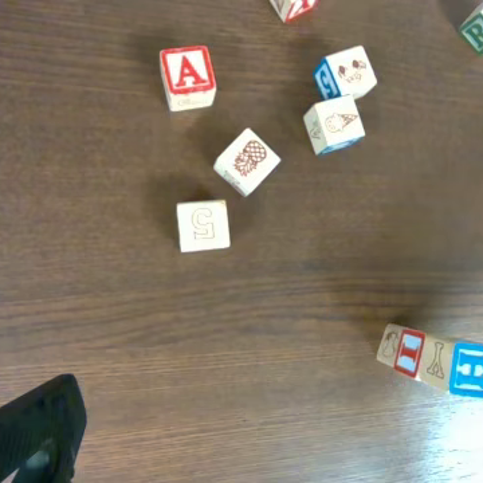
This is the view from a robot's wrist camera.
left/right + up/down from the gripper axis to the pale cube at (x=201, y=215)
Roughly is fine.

Left: 6 cm; down: 3 cm

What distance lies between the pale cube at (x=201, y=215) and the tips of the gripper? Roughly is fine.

Roughly 20 cm

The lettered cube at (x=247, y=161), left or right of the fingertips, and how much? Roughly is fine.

Left: 3 cm

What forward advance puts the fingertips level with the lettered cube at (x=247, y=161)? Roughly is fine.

Roughly 21 cm

